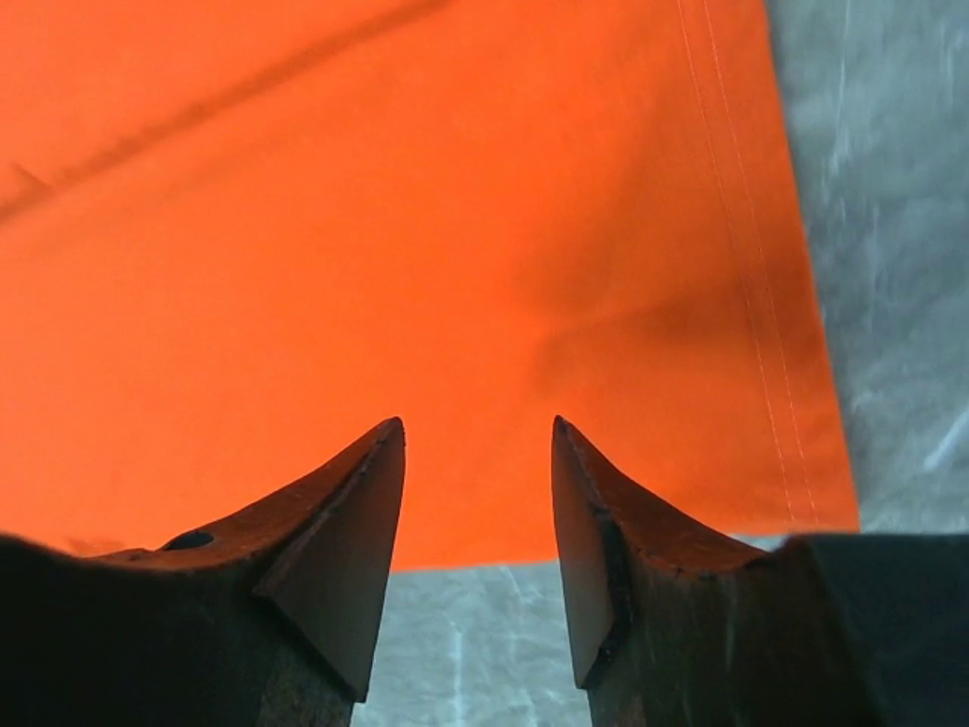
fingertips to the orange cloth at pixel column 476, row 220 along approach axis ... 6.5 centimeters
